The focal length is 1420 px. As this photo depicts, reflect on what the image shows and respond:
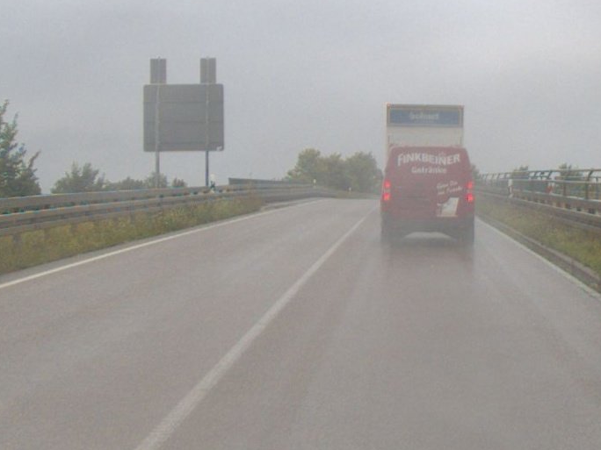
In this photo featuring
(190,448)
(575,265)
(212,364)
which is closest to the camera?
(190,448)

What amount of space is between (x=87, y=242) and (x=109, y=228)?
2491 mm

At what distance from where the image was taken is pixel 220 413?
883 centimetres

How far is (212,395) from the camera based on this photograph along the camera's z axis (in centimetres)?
951

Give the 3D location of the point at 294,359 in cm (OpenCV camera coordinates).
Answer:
(-4, 100, 1115)

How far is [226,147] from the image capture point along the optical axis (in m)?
53.5

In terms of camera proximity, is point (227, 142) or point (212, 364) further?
point (227, 142)

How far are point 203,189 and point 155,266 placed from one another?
24.6 metres

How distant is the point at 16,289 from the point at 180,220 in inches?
733

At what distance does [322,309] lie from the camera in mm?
15240

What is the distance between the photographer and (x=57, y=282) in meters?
18.2

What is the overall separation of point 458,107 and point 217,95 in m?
11.4

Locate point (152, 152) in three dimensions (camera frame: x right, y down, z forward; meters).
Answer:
(-5.48, -2.62, 53.60)

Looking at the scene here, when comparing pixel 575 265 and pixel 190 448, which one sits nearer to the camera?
pixel 190 448

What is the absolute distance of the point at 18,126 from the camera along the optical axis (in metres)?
52.8

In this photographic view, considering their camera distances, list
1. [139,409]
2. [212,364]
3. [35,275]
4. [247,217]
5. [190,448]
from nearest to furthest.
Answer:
[190,448]
[139,409]
[212,364]
[35,275]
[247,217]

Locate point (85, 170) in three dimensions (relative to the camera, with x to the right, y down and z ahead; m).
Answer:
(-8.92, -2.20, 60.40)

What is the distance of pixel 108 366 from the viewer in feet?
35.5

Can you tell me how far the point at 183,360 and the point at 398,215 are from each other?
1597cm

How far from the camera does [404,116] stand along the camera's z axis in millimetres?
45711

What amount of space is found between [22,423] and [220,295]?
827 cm

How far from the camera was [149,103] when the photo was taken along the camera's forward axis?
53.7m
